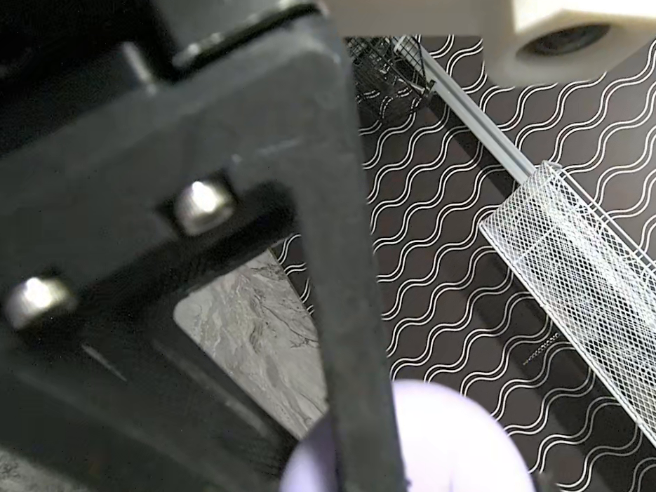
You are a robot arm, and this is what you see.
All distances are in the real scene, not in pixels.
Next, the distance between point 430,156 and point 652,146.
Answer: Roughly 31.6 centimetres.
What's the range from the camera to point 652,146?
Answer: Roughly 56.2 centimetres.
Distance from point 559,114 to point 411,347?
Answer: Roughly 39.2 centimetres.
